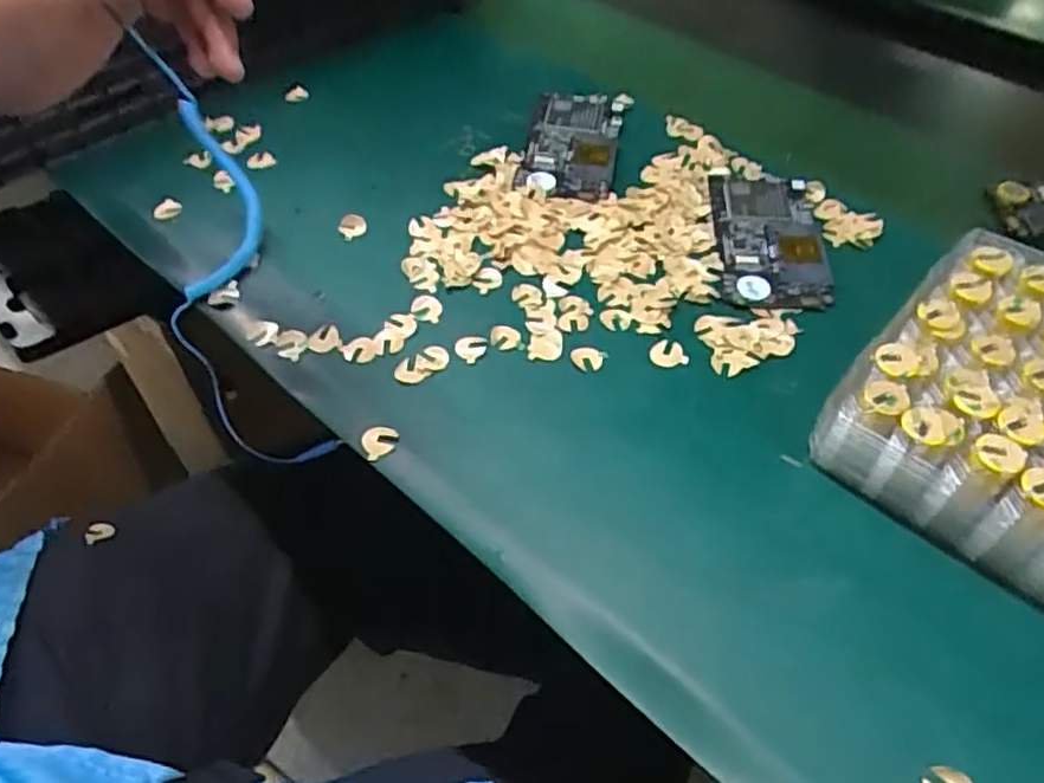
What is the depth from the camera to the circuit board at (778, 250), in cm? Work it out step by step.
Edges: (771, 175), (771, 308)
Physical size parallel to the image plane ~ 8.4 cm
Apparent size = 308 - 175 = 133 px
Focal length ~ 730 px
Depth = focal length * physical size / apparent size = 730 * 8.4 / 133 = 46.1 cm
